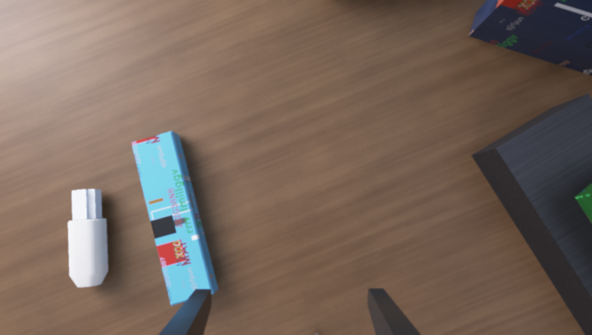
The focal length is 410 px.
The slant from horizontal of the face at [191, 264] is 0°.
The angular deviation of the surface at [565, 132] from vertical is 90°.
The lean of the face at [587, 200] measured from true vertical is 21°.
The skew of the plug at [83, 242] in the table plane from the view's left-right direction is 86°.
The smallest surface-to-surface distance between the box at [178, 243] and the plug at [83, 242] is 0.9 in.
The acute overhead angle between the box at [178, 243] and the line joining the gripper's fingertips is 74°.
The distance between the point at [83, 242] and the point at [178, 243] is 1.8 in.
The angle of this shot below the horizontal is 85°.
